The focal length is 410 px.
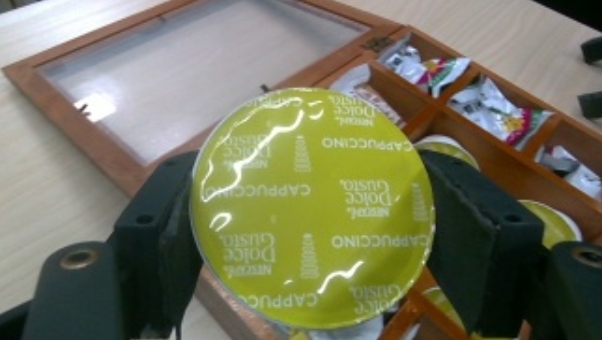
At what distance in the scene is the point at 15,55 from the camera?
0.319 m

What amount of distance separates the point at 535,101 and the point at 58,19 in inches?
16.08

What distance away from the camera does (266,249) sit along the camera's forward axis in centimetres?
8.6

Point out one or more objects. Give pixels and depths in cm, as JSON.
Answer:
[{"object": "coffee capsule", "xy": [313, 206], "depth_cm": 8.9}]

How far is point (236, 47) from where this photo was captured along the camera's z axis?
344mm

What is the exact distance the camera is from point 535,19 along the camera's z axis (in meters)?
0.482

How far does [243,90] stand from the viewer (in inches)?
12.35

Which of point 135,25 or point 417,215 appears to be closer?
point 417,215

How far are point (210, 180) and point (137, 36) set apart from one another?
298mm

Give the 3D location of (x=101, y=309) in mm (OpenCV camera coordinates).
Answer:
(-27, 19, 53)

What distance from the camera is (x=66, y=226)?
0.239 meters

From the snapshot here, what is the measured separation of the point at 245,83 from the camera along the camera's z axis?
31.9 cm

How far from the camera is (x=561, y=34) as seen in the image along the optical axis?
18.48 inches

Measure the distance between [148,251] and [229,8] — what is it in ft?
1.171

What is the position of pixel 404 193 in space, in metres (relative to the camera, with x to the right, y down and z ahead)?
(0.023, 0.005, 0.093)

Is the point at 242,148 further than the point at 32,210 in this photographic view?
No

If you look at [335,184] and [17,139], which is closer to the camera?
[335,184]

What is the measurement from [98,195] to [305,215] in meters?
0.214
